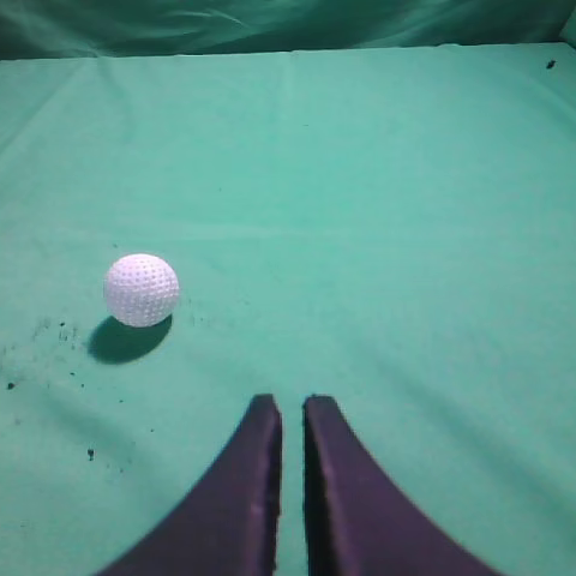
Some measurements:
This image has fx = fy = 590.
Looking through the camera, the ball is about 30.4 cm away.
